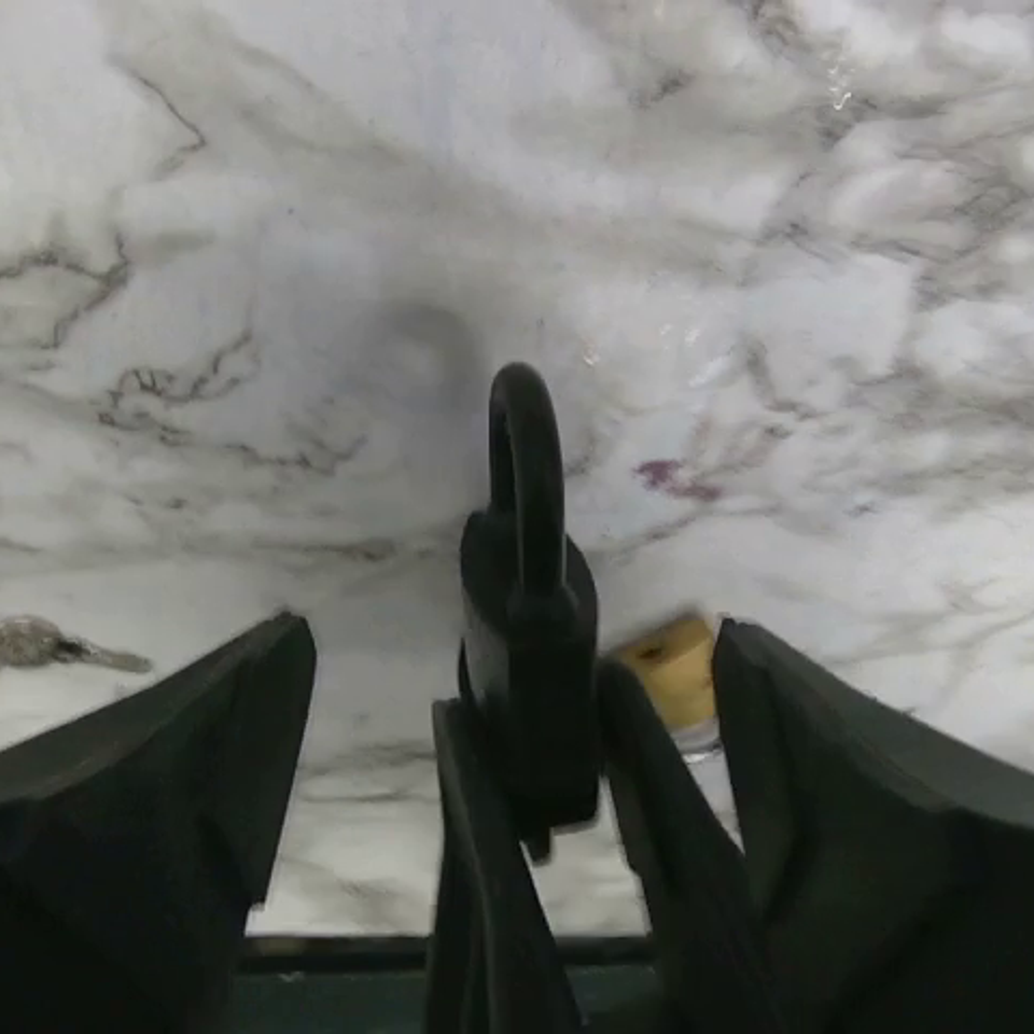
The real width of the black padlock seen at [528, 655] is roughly 24 mm.
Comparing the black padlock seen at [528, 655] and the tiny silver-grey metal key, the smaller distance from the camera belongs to the black padlock.
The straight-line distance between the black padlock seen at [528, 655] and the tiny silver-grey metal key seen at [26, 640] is 126 mm.
